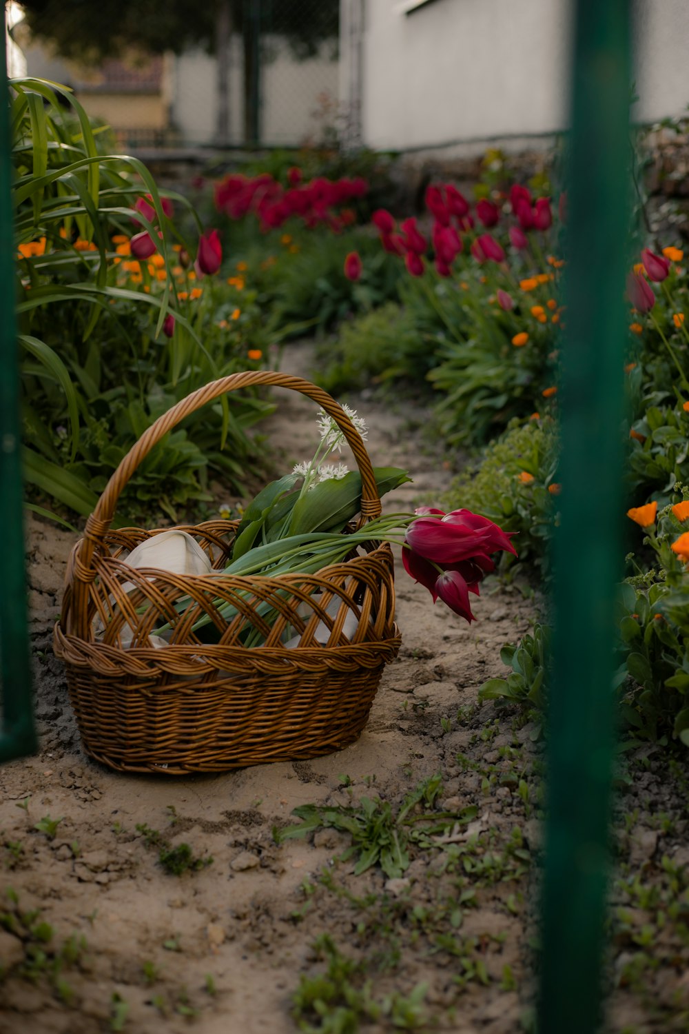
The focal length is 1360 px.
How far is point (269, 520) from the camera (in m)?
1.689
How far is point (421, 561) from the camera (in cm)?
154.5
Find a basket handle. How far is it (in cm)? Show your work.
Position in the image: (192, 405)
Opposite edges: (87, 519), (343, 409)
Span in the image = √((343 - 87)² + (519 - 409)²) = 279 px
Physical span ≈ 30.2 cm
Depth = focal length · physical span / span in the image = 1360 · 30.2 / 279 = 147.2 cm
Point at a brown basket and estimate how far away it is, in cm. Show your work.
Position in the image: (224, 675)
Opposite edges: (69, 688), (391, 576)
Span in the image = √((391 - 69)² + (688 - 576)²) = 341 px
Physical span ≈ 37.6 cm
Depth = focal length · physical span / span in the image = 1360 · 37.6 / 341 = 150.0 cm
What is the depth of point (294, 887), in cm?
139.5
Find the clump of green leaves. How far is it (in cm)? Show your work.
Position in the image: (379, 827)
Opposite edges: (274, 835), (474, 815)
Span in the image = √((474 - 274)² + (835 - 815)²) = 201 px
Physical span ≈ 21.7 cm
Depth = focal length · physical span / span in the image = 1360 · 21.7 / 201 = 146.8 cm
